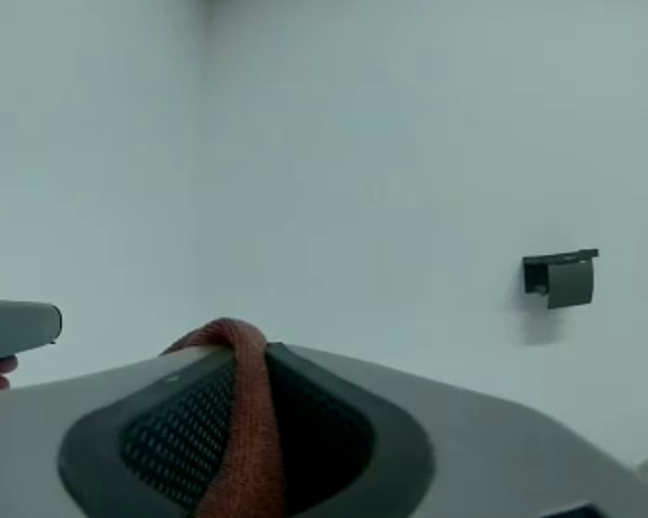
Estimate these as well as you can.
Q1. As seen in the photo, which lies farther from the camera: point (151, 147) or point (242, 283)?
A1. Point (242, 283).

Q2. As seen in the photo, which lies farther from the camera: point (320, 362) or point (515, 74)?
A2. Point (515, 74).

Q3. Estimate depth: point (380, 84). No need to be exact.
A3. 83 centimetres.

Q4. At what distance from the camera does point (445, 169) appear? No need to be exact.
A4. 80 centimetres.

